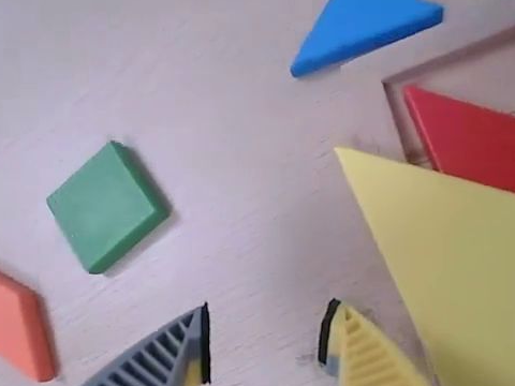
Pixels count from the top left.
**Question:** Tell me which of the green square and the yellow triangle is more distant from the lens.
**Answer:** green square

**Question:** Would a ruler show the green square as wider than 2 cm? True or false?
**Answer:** True.

